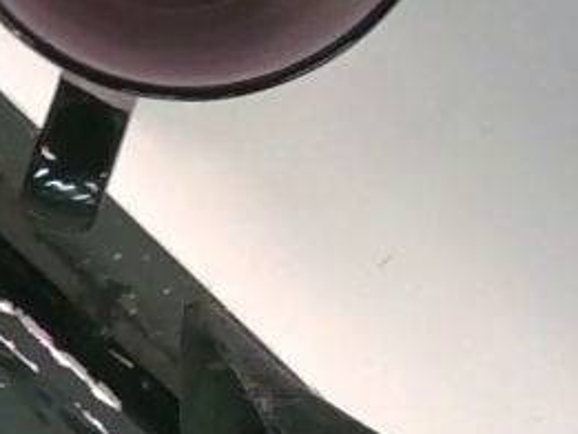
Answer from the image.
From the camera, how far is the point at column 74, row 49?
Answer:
16.2 cm
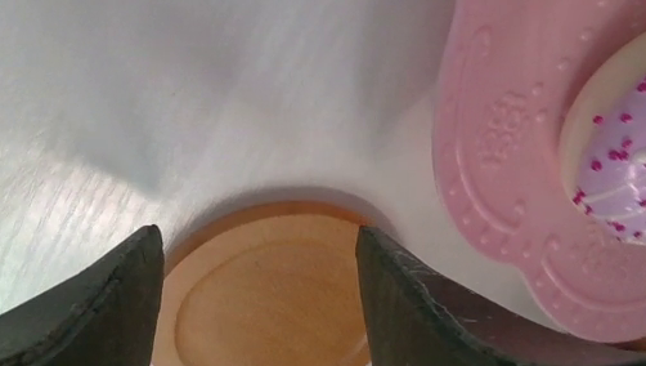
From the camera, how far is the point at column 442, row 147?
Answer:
14.9 cm
